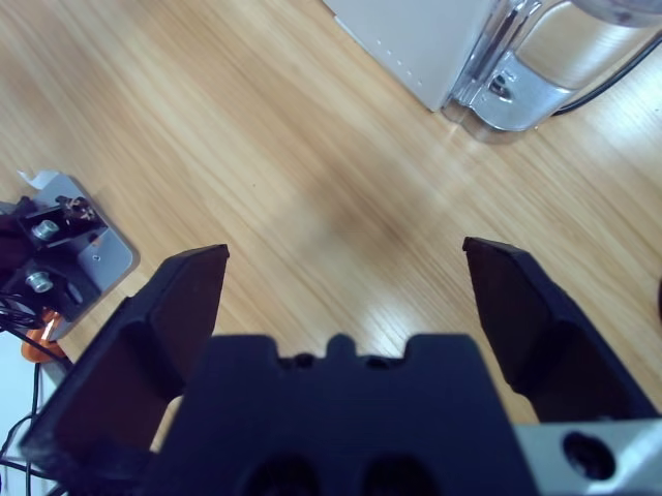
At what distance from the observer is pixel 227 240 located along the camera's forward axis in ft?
0.870

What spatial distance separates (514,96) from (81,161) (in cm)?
35.8

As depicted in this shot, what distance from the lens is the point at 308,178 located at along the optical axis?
10.46 inches

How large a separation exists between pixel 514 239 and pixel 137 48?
379 millimetres

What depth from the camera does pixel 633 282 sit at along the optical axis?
249mm

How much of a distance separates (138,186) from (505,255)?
296 millimetres

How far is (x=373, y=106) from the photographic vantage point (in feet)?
0.876

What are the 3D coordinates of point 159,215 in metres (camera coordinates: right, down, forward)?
(-0.158, -0.041, 0.269)

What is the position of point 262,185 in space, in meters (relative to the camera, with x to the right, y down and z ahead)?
(-0.067, -0.067, 0.267)

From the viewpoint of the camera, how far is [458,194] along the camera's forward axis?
25.9 centimetres

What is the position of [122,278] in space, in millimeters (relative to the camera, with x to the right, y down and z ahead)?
(-187, 14, 264)

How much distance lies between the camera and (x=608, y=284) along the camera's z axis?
9.83 inches

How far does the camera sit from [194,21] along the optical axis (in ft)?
0.912

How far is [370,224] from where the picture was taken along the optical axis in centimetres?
26.1

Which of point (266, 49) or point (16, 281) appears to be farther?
point (266, 49)

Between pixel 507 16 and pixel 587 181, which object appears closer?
pixel 507 16

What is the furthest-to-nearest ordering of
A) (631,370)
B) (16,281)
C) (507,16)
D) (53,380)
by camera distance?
1. (53,380)
2. (631,370)
3. (16,281)
4. (507,16)

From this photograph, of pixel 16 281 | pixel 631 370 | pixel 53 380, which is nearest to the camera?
pixel 16 281

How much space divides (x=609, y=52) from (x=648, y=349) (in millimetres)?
236

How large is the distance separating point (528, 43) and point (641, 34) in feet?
0.166

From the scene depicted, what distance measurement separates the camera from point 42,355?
25.3cm

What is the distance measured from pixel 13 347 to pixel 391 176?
0.376m
